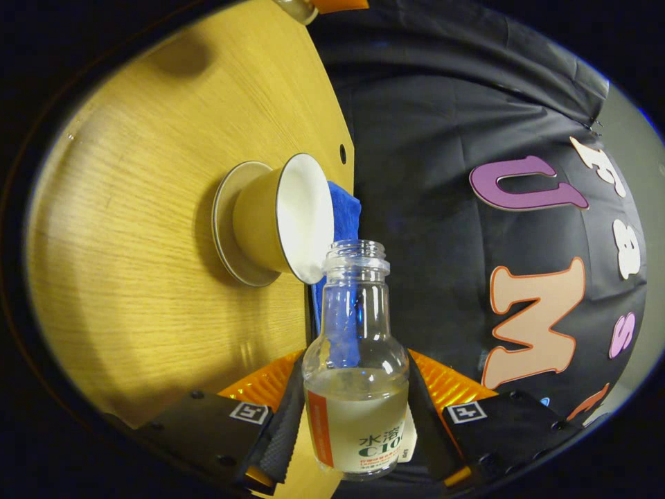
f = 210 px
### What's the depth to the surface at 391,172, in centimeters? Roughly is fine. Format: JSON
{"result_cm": 56}

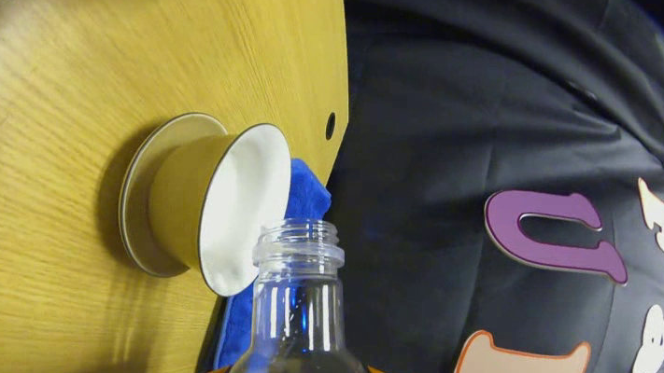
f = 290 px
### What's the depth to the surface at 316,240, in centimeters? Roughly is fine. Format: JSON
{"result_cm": 11}

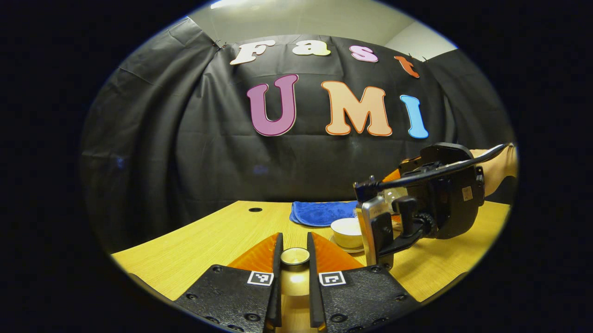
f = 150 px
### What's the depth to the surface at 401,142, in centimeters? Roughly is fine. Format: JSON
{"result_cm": 62}

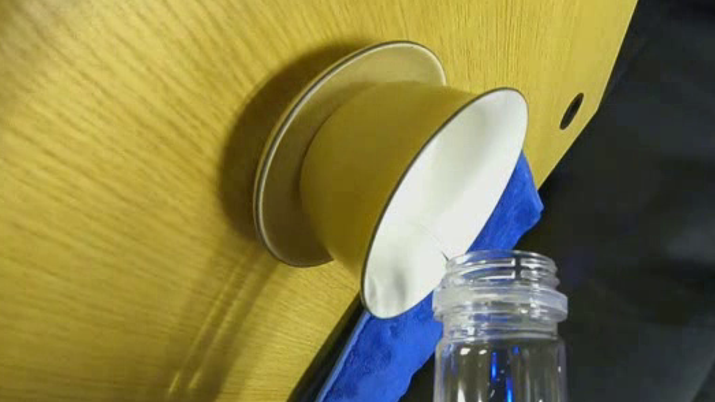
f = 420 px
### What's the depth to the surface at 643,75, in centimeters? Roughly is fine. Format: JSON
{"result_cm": 54}

